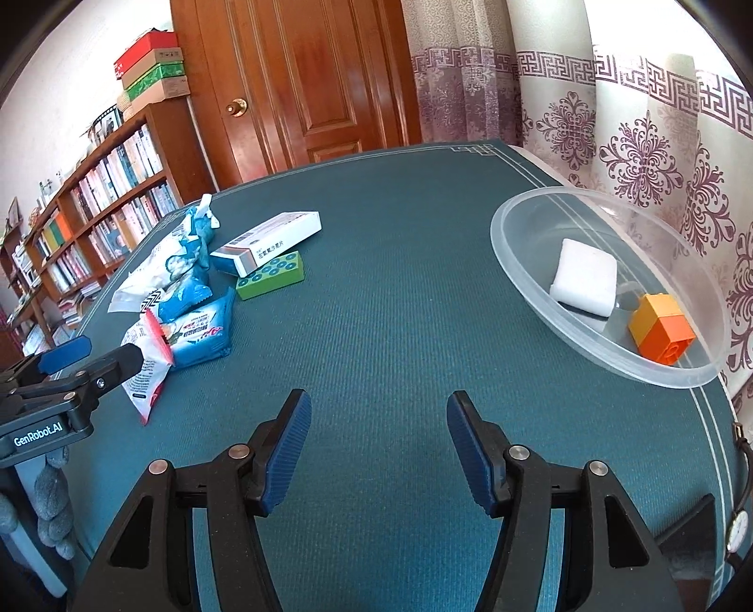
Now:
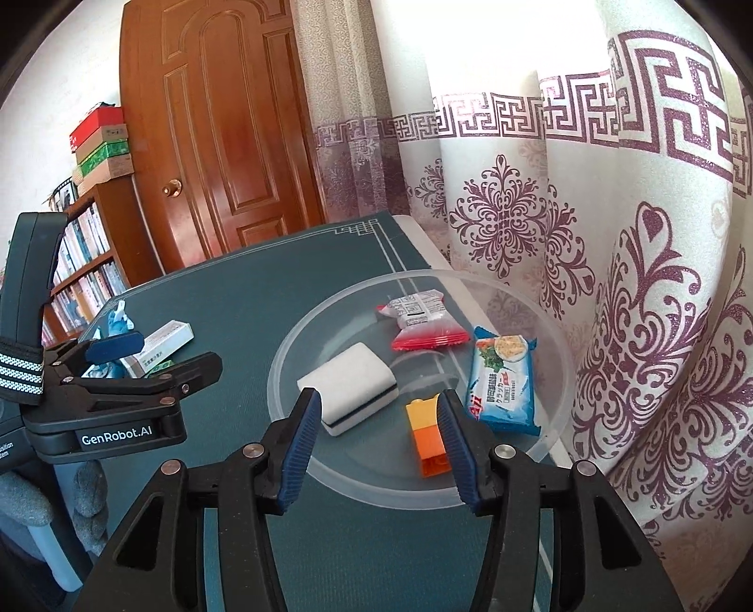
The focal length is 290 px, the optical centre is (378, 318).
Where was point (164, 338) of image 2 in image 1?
[281, 228]
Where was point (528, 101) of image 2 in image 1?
[667, 75]
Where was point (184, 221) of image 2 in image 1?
[248, 141]
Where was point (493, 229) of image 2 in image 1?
[637, 171]
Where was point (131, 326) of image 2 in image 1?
[215, 224]
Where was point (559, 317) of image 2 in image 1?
[701, 256]
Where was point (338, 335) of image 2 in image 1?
[526, 235]
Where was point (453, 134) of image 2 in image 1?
[614, 81]
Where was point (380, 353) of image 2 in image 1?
hidden
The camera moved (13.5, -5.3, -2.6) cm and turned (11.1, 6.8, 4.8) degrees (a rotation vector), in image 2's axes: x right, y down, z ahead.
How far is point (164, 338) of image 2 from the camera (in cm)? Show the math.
Match in image 1: (281, 228)
Lens distortion: too large to triangulate
Depth: about 28.0 cm
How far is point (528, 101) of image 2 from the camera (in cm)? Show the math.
Match in image 1: (667, 75)
Lens distortion: too large to triangulate
Depth: about 21.0 cm
